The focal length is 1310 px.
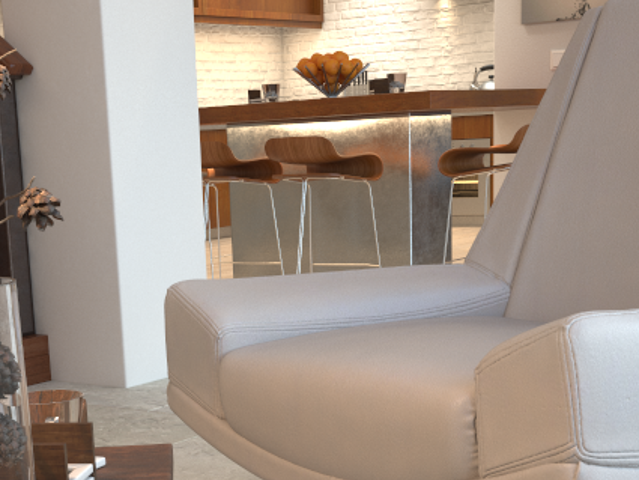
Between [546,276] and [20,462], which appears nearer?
[20,462]

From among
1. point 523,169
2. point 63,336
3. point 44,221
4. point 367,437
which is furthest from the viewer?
point 63,336

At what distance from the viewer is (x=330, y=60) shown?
6.25 metres

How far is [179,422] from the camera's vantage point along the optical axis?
3.69m

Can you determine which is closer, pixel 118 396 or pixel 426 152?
pixel 118 396

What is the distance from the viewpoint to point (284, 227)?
6416 millimetres

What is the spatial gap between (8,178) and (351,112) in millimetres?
1784

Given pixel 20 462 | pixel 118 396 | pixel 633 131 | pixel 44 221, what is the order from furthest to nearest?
1. pixel 118 396
2. pixel 633 131
3. pixel 20 462
4. pixel 44 221

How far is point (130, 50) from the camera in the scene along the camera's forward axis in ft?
14.0

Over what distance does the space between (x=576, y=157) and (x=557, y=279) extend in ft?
0.76

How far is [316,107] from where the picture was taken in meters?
5.78

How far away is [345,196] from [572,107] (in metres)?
3.58

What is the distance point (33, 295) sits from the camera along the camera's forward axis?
4.45m

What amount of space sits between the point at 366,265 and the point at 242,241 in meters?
0.84

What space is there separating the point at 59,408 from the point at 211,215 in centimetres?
895

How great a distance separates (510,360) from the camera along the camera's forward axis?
5.84 feet

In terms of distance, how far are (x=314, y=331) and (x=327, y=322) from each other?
0.03 metres

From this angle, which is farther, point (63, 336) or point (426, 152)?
point (426, 152)

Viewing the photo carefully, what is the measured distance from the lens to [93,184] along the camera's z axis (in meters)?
4.24

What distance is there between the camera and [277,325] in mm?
2408

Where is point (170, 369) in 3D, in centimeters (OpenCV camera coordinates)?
(-28, 24, 244)

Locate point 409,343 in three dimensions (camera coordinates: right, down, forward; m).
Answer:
(0.15, 0.17, 2.17)

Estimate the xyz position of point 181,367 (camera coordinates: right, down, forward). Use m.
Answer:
(-0.25, 0.23, 2.41)
